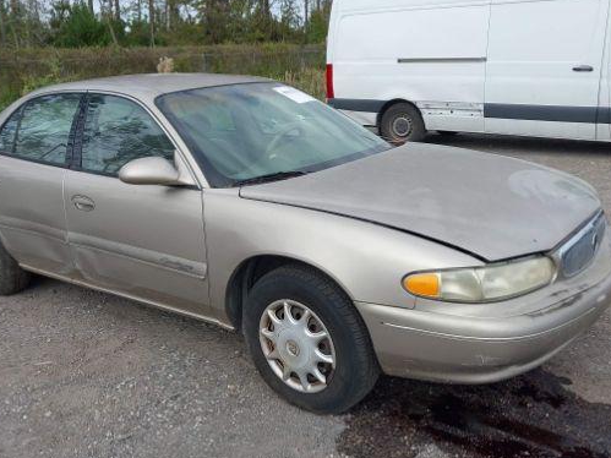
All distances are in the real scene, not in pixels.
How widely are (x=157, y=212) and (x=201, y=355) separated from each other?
87cm

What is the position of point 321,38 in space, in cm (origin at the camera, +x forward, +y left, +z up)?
(3395, -80, 977)

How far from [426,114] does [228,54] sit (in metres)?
12.9

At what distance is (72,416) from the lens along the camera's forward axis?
3.08 meters

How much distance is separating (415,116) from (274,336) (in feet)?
23.6

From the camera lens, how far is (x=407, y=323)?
259cm

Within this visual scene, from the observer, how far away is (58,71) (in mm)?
13360

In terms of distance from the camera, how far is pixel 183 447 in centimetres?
284

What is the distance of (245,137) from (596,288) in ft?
6.07

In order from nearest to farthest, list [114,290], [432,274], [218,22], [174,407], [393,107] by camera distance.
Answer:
[432,274], [174,407], [114,290], [393,107], [218,22]

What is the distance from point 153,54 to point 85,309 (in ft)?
56.5

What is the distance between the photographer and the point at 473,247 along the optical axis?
2.60 m

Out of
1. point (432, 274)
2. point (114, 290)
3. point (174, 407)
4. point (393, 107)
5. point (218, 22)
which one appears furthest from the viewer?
point (218, 22)

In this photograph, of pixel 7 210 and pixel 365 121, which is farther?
pixel 365 121

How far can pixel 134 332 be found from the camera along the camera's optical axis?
3.95m

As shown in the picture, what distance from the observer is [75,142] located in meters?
3.81

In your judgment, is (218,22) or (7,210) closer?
(7,210)

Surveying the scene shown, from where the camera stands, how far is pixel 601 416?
2.95m

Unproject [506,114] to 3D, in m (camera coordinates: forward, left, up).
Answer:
(8.83, -2.64, 1.51)

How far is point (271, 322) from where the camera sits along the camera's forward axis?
304 centimetres

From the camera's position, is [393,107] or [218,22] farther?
[218,22]

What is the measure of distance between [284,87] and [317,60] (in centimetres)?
1970

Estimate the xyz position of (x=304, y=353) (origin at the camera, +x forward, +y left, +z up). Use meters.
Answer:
(2.93, 0.01, -0.55)
